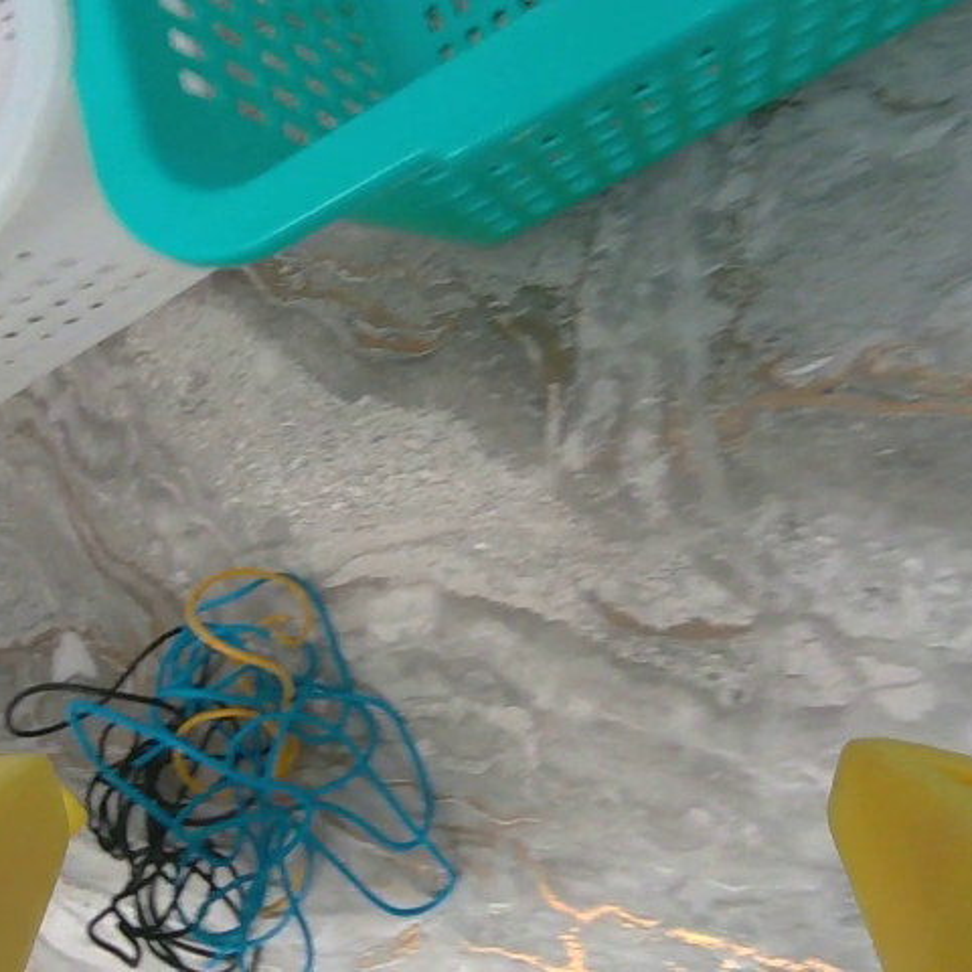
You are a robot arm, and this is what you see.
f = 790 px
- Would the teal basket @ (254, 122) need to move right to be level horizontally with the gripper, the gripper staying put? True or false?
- true
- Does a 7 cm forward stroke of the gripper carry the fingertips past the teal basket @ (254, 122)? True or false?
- false
